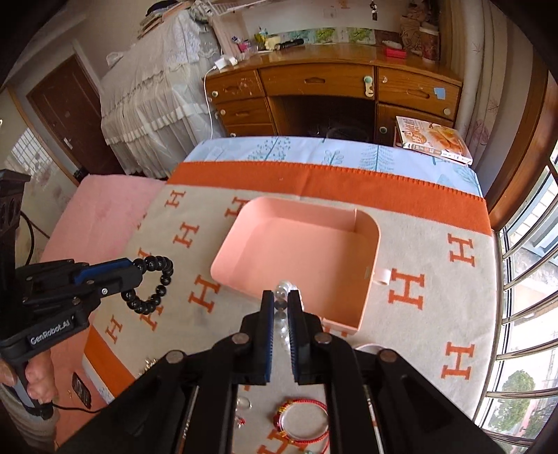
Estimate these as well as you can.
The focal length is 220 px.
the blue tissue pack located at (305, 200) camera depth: Not in view.
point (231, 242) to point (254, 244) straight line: 0.040 meters.
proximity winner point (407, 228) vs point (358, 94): Point (407, 228).
